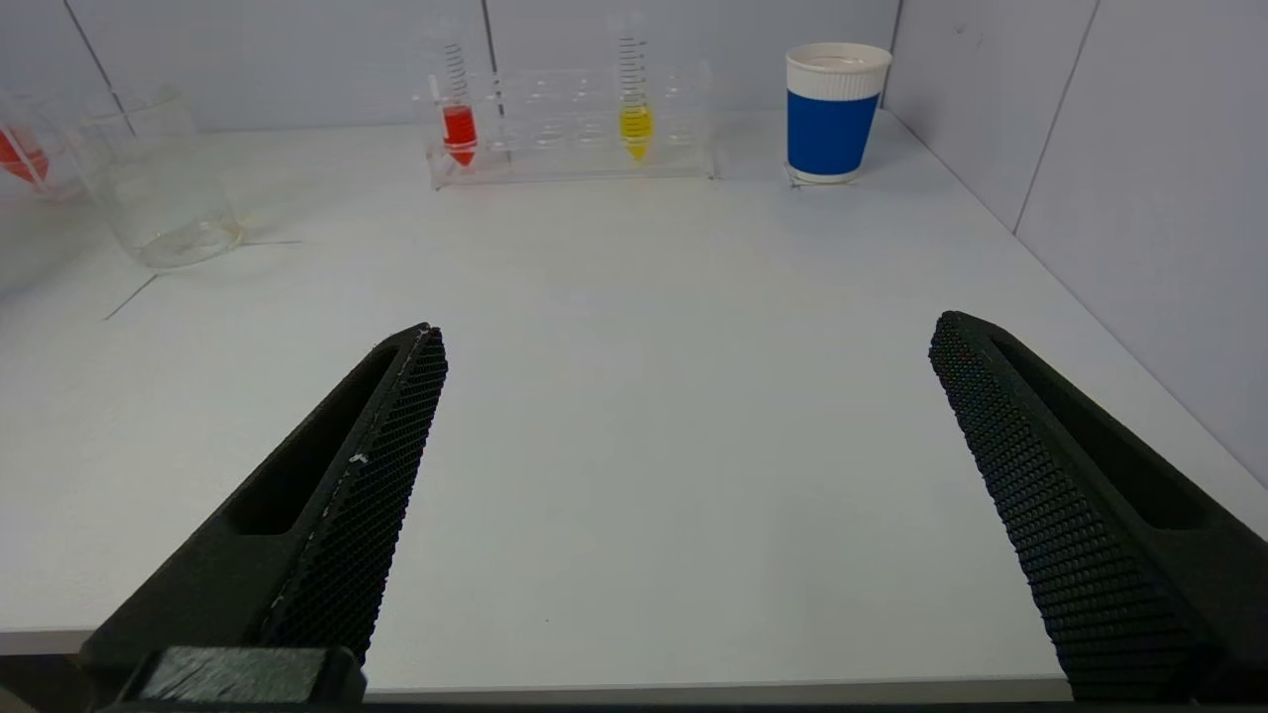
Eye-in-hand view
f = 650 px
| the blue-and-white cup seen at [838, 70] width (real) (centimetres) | 6.3 |
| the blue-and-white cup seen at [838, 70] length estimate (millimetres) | 111 |
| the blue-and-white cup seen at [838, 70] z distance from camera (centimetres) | 45.5 |
